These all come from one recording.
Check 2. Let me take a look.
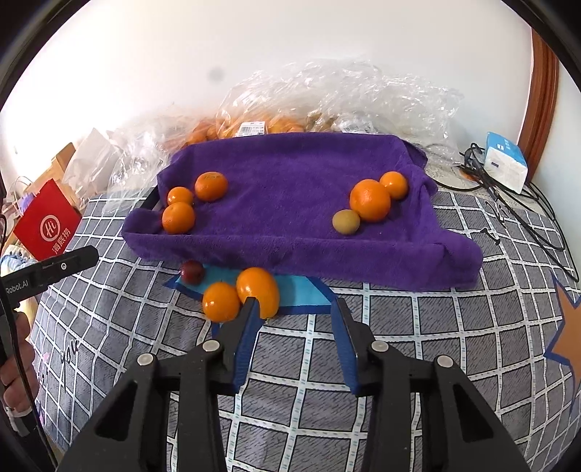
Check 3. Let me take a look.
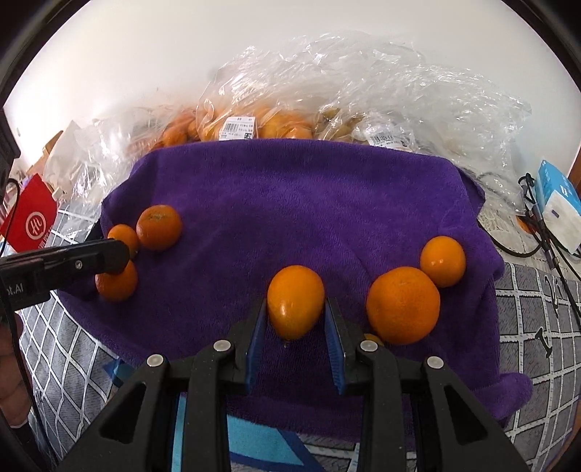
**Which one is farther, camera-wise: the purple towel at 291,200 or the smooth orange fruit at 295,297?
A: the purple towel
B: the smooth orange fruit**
A

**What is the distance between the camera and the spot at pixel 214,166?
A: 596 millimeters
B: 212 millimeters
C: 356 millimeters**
B

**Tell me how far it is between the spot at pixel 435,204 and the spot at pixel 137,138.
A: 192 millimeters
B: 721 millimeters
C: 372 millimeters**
C

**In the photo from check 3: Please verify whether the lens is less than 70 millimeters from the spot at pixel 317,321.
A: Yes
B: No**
B

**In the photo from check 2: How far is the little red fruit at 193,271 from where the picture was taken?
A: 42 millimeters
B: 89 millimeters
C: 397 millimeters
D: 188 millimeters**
D

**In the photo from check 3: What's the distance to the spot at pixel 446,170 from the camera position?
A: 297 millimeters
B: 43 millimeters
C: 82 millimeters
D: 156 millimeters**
D

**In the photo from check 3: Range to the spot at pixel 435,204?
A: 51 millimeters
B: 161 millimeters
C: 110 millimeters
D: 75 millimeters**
B

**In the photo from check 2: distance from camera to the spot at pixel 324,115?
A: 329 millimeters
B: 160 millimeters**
A

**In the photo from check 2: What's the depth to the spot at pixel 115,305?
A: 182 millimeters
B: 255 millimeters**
A

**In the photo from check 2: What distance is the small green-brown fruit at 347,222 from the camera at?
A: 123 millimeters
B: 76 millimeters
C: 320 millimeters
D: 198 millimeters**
D

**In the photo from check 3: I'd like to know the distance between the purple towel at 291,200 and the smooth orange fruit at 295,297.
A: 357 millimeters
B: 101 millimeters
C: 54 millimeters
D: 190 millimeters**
B

